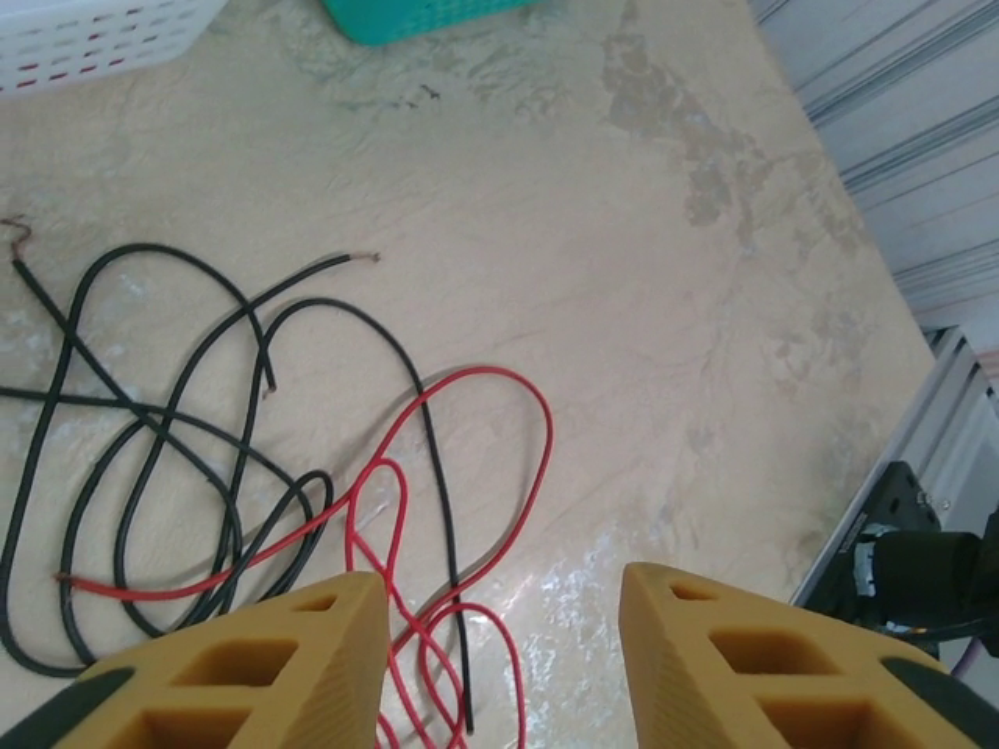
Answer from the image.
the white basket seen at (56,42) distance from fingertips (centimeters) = 21.9
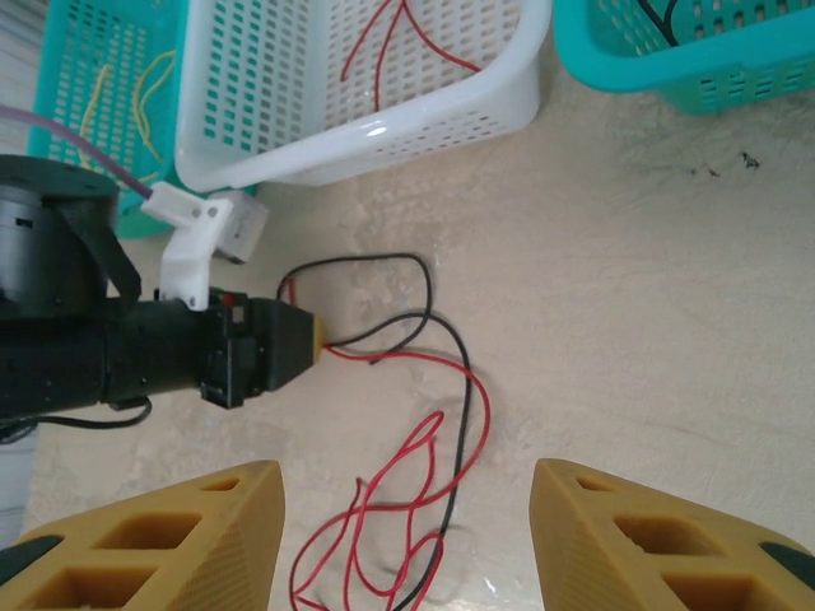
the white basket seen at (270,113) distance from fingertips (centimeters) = 37.1
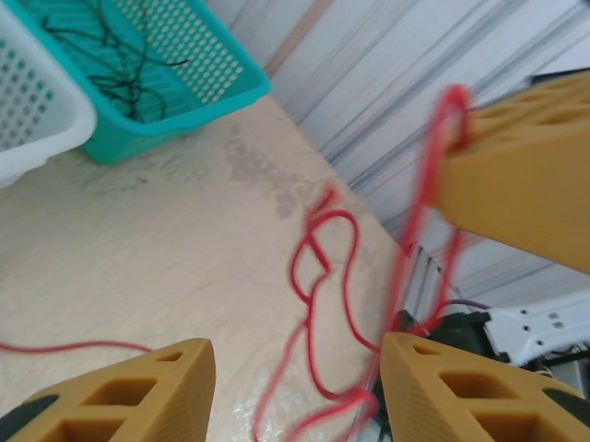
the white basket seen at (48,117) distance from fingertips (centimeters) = 29.8
